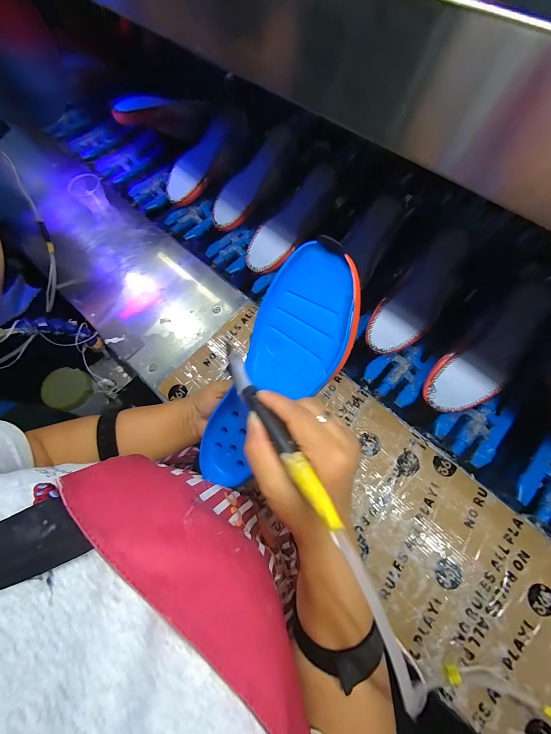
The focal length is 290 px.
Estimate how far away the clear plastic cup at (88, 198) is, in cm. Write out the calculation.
Opposite edges: (73, 177), (110, 213)
Physical size: about 10.8 cm
Size in pixels = sqrt((110 - 73)^2 + (213 - 177)^2) = 52 px
Depth = focal length * physical size / size in pixels = 290 * 10.8 / 52 = 60.2 cm
